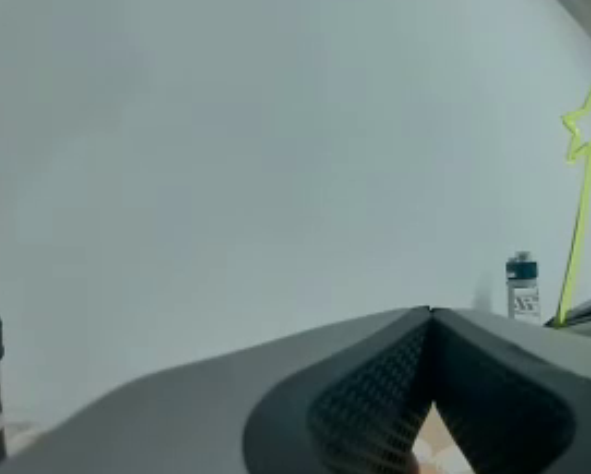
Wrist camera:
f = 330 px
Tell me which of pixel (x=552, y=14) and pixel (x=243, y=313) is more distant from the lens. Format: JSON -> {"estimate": "pixel (x=552, y=14)"}
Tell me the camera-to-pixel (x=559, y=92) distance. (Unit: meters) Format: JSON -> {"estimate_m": 0.916}
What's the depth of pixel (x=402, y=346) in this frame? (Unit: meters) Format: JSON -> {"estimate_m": 0.090}
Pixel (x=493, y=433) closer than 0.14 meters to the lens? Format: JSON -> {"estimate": true}
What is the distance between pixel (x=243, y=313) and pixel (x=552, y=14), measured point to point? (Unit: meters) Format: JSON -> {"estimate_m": 1.789}
